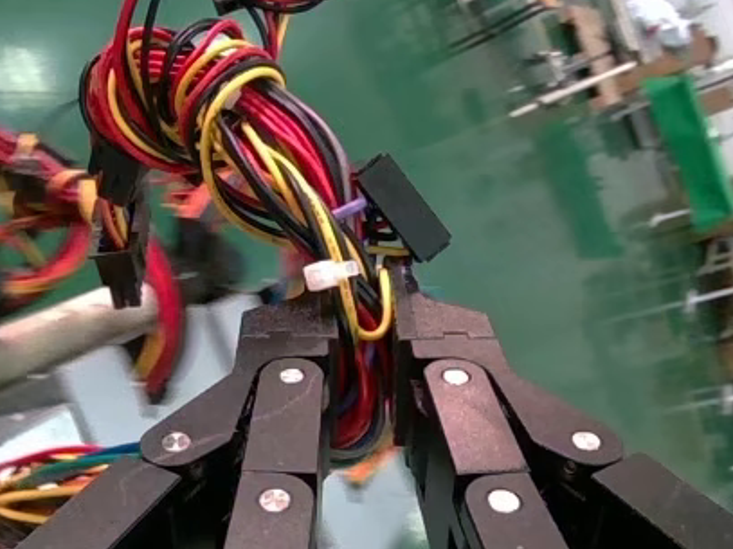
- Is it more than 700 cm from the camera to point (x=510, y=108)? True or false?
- false
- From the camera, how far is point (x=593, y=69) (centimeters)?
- 433.3 cm
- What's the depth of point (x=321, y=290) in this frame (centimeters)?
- 13.8 cm
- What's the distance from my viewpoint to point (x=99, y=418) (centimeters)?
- 27.4 cm
